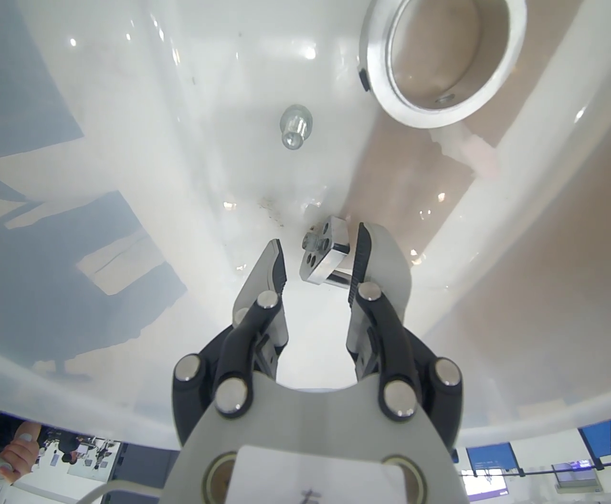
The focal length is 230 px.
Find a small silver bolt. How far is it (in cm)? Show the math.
Position in the image: (295, 127)
Edge pixels: (279, 127), (311, 127)
Size in pixels = 311 - 279 = 32 px
Real size ≈ 1.3 cm
Distance = focal length × real size / size in pixels = 230 × 1.3 / 32 = 9.3 cm
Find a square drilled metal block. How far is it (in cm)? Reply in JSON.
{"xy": [324, 255], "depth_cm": 11.6}
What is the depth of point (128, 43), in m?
0.07
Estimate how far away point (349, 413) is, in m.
0.06
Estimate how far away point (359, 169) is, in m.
0.11
